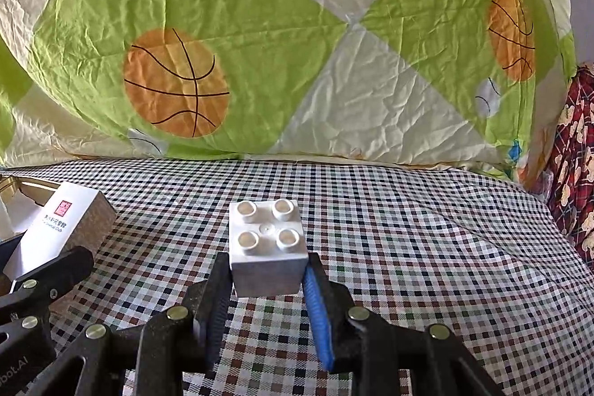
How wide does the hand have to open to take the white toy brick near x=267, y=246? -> Best guess: 3.1cm.
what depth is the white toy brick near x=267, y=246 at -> I'd estimate 10.6cm.
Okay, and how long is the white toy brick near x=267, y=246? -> Somewhere around 4.4cm.
